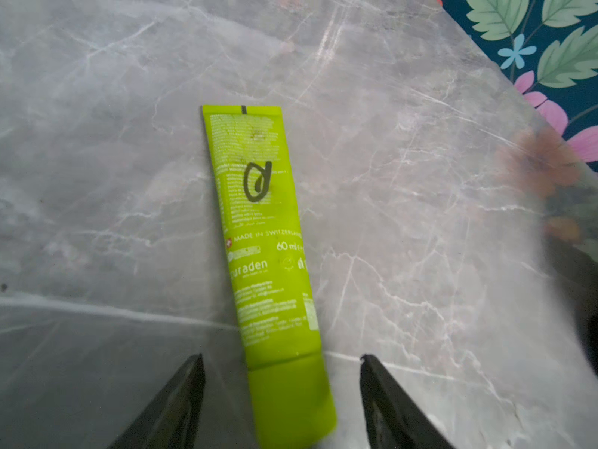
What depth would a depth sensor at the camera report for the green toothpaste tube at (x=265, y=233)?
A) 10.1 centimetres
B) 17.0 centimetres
A
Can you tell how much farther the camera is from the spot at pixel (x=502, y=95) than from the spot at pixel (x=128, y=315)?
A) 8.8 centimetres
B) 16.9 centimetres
B
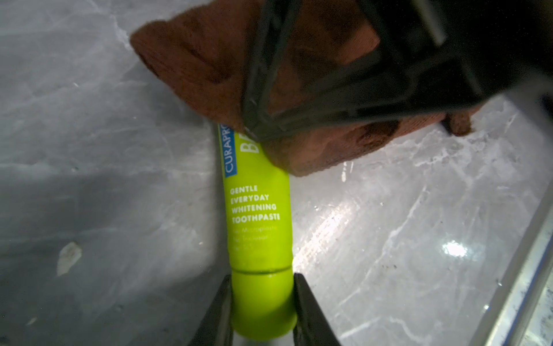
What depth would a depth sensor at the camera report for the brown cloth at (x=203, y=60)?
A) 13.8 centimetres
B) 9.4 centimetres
B
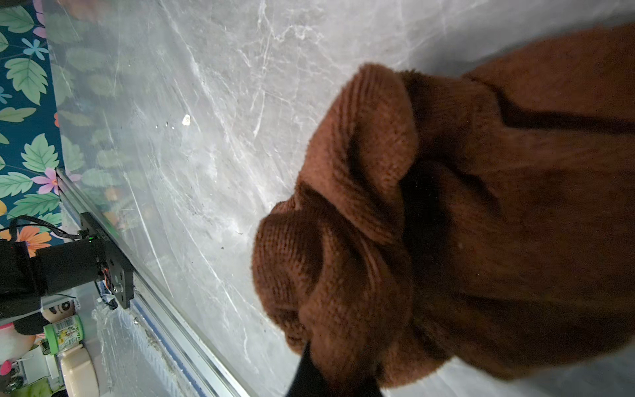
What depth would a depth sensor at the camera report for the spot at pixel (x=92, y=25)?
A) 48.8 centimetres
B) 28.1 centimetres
B
